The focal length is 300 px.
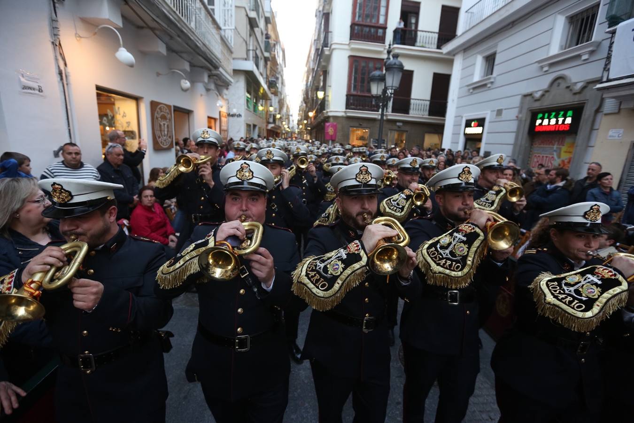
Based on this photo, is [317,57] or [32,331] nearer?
[32,331]

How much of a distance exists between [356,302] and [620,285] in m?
1.81

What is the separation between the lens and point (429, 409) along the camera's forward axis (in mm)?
3311

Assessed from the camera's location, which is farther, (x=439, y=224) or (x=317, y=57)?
(x=317, y=57)

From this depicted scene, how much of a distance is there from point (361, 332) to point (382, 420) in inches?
30.0

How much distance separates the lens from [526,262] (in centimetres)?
246

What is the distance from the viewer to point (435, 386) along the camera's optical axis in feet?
12.1

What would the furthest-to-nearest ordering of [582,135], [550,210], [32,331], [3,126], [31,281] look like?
[582,135], [550,210], [3,126], [32,331], [31,281]

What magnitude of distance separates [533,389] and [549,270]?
0.92 metres

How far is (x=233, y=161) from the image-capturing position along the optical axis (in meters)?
2.70

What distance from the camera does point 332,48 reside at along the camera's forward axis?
82.4 feet

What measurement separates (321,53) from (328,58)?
266cm

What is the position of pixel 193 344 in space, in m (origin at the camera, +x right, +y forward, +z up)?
(-0.97, 2.34, -1.04)

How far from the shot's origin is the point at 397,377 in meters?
3.73

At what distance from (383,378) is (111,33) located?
912 centimetres

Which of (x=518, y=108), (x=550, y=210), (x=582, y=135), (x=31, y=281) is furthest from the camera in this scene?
(x=518, y=108)

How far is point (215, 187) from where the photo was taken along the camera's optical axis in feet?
15.3

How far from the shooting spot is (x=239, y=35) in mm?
23000

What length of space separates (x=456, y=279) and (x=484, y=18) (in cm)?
1582

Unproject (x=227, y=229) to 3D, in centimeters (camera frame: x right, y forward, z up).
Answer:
(-53, 178, -11)

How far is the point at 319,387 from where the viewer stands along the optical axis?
8.37 feet

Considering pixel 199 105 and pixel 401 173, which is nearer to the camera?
pixel 401 173

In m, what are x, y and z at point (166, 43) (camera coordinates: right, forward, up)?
(-4.73, 9.43, 5.29)
